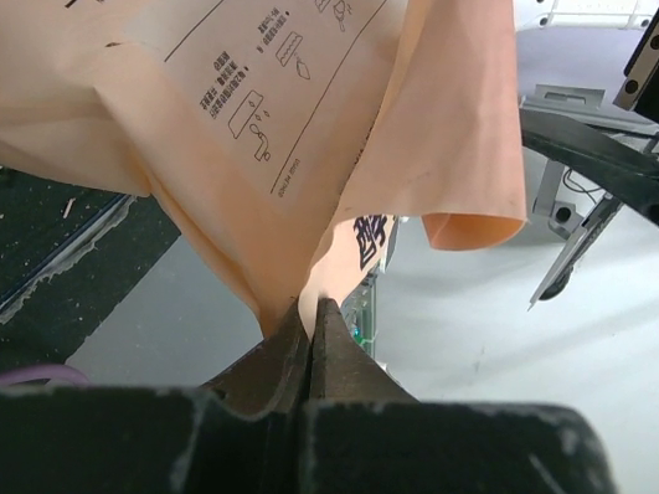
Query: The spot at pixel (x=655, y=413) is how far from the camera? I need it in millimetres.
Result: 1254
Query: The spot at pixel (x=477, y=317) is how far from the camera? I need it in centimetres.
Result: 128.6
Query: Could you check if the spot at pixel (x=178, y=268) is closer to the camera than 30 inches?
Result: Yes
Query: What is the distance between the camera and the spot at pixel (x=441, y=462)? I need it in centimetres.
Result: 3.1
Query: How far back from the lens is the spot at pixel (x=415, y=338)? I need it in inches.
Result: 55.8
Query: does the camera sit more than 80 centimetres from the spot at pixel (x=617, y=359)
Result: Yes
